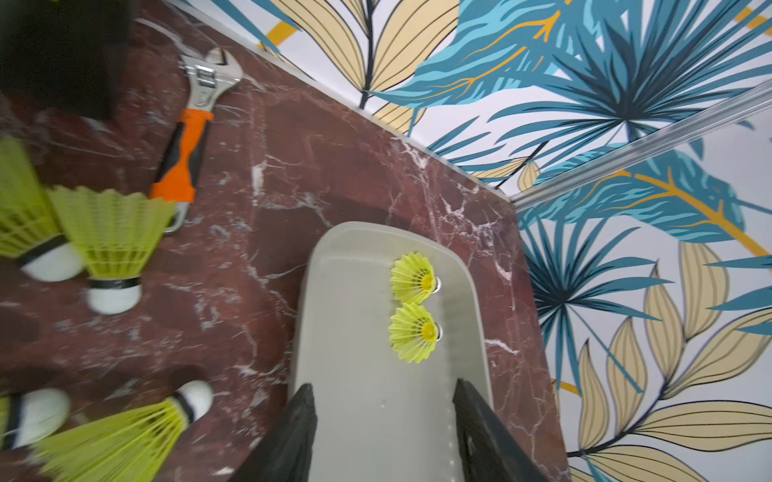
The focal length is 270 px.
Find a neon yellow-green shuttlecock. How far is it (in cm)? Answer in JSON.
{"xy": [414, 280], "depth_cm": 36.5}
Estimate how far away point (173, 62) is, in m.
0.268
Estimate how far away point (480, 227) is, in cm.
57.9
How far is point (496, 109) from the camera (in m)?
0.490
